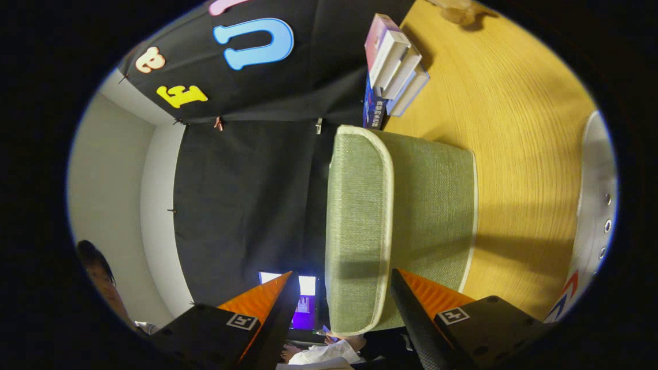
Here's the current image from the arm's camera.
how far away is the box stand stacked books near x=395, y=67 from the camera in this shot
282 mm

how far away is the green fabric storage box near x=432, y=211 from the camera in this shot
191 mm

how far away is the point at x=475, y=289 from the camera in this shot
158 mm

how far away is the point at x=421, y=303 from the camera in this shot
80 mm

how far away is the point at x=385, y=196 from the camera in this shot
167 mm

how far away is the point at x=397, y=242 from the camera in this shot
183 mm

